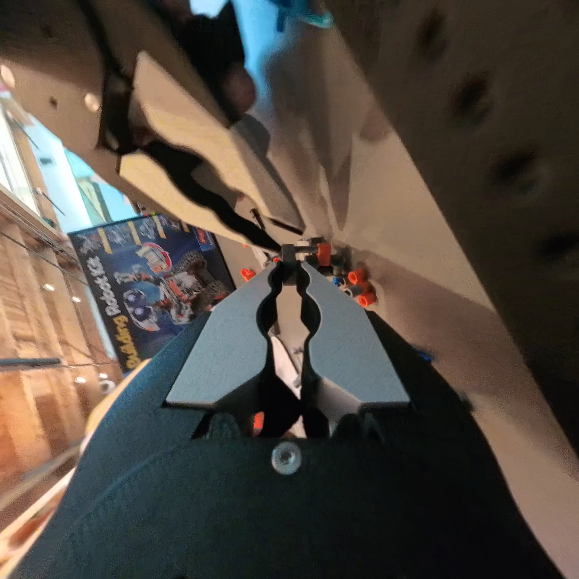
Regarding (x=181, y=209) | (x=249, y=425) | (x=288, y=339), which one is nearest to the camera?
(x=249, y=425)

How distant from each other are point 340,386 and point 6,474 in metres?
4.739

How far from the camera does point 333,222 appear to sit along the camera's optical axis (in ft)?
0.521

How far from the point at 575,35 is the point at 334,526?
0.100 meters

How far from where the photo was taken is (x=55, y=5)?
8.8cm

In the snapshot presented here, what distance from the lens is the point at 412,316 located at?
13.0cm

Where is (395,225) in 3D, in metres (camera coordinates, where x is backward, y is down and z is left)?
(-0.119, -0.031, -0.052)

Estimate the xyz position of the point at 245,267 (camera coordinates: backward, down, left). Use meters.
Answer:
(-0.373, -0.034, 0.068)

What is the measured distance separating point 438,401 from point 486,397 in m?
0.070

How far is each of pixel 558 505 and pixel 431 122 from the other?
155 millimetres

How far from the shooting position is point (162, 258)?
444mm

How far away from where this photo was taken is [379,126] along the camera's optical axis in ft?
0.355

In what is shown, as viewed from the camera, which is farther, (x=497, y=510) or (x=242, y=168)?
(x=242, y=168)

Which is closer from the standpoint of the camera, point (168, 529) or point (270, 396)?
point (168, 529)

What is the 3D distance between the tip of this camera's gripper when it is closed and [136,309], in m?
0.379

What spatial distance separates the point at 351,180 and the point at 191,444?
5.33 inches

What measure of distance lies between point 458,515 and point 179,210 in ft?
0.551

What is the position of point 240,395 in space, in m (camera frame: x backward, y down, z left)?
(-0.066, 0.029, 0.013)

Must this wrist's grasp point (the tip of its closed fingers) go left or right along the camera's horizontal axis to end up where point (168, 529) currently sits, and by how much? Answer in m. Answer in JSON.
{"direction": "left", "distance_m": 0.020}

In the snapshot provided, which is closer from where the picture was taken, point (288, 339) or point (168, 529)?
point (168, 529)

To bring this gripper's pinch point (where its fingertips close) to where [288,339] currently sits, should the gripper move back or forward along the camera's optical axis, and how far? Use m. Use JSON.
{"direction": "forward", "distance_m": 0.164}

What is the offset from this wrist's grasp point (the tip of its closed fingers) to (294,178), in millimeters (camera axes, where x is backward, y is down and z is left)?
(-27, -66, -4)

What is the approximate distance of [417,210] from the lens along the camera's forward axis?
0.107m

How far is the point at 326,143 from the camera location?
0.458 ft

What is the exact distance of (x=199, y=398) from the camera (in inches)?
2.52

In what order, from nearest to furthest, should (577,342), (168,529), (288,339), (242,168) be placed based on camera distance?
(168,529), (577,342), (242,168), (288,339)

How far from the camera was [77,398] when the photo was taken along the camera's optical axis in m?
4.484
